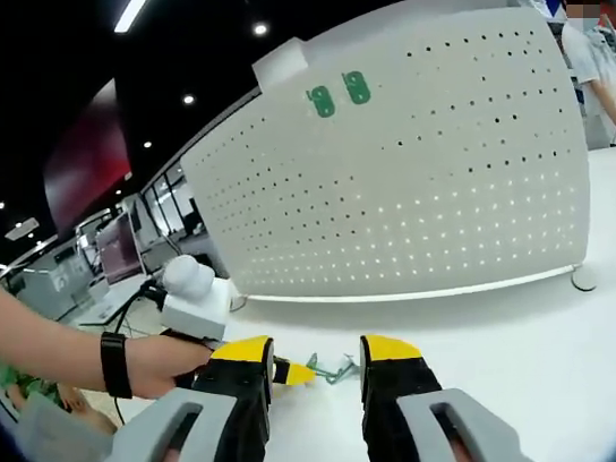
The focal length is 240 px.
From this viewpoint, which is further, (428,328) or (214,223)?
(214,223)

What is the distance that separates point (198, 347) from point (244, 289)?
0.372 m

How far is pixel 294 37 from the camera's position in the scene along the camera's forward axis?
217.6 cm

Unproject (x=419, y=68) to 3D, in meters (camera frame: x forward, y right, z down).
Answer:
(0.209, 0.129, -0.190)

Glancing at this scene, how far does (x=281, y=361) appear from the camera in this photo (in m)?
0.241

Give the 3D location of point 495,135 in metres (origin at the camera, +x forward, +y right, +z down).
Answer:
(0.198, 0.217, -0.111)

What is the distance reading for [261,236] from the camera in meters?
0.446

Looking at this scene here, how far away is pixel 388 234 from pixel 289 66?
9.107 feet

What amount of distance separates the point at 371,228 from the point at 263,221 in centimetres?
19.7

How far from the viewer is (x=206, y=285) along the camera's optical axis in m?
0.206

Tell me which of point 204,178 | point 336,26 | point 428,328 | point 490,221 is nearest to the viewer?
point 490,221

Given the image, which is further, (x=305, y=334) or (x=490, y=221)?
(x=305, y=334)

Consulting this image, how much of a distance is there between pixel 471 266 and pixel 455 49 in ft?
0.939

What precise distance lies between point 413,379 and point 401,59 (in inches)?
11.99

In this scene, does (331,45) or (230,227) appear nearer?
(230,227)

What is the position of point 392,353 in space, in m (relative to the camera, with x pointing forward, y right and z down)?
(0.085, 0.034, 0.051)

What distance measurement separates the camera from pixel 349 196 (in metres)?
0.327

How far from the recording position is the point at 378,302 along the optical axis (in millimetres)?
369

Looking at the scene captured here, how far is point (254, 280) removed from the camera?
1.689ft

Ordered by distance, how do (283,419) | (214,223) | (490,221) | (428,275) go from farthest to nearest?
1. (214,223)
2. (428,275)
3. (490,221)
4. (283,419)

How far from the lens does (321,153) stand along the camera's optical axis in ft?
1.047

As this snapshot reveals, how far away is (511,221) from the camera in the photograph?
0.225 m

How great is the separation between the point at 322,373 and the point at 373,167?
0.276 meters
